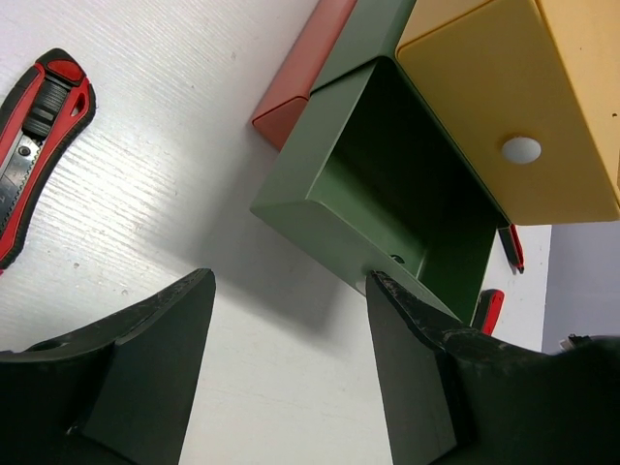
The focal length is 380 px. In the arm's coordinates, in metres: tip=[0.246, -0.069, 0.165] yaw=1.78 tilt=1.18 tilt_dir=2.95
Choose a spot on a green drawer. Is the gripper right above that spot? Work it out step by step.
Green drawer: pixel (321, 218)
Going straight down, the gripper lands at: (143, 282)
Gap right in the image ~ 0.043 m
Gap up in the image ~ 0.033 m
Image right, in the arm's axes = (cos(yaw), sin(yaw)) = (cos(1.78), sin(1.78)) = (-0.208, 0.978)
Image up, in the arm's axes = (-sin(yaw), cos(yaw)) = (-0.978, -0.208)
Move = gap right * image right + gap up * image up = 0.043 * (-0.208, 0.978) + 0.033 * (-0.978, -0.208) = (-0.041, 0.035) m
New position = tip + move = (0.246, -0.069) + (-0.041, 0.035) = (0.205, -0.034) m
Distance to move = sqrt((-0.041)**2 + 0.035**2) = 0.054 m
Lined up (within 0.02 m)? 0.054 >= 0.02, so no
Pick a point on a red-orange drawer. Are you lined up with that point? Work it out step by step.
Red-orange drawer: pixel (295, 77)
Going straight down, the gripper lands at: (143, 282)
Gap right in the image ~ 0.080 m
Gap up in the image ~ 0.154 m
Image right, in the arm's axes = (cos(yaw), sin(yaw)) = (cos(1.78), sin(1.78)) = (-0.208, 0.978)
Image up, in the arm's axes = (-sin(yaw), cos(yaw)) = (-0.978, -0.208)
Move = gap right * image right + gap up * image up = 0.080 * (-0.208, 0.978) + 0.154 * (-0.978, -0.208) = (-0.167, 0.046) m
New position = tip + move = (0.246, -0.069) + (-0.167, 0.046) = (0.079, -0.023) m
Distance to move = sqrt((-0.167)**2 + 0.046**2) = 0.173 m
Lined up (within 0.02 m)? 0.173 >= 0.02, so no
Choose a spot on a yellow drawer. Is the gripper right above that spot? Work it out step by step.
Yellow drawer: pixel (504, 87)
Going straight down, the gripper lands at: (143, 282)
Gap right in the image ~ 0.117 m
Gap up in the image ~ 0.106 m
Image right, in the arm's axes = (cos(yaw), sin(yaw)) = (cos(1.78), sin(1.78)) = (-0.208, 0.978)
Image up, in the arm's axes = (-sin(yaw), cos(yaw)) = (-0.978, -0.208)
Move = gap right * image right + gap up * image up = 0.117 * (-0.208, 0.978) + 0.106 * (-0.978, -0.208) = (-0.128, 0.092) m
New position = tip + move = (0.246, -0.069) + (-0.128, 0.092) = (0.118, 0.023) m
Distance to move = sqrt((-0.128)**2 + 0.092**2) = 0.158 m
Lined up (within 0.02 m)? 0.158 >= 0.02, so no
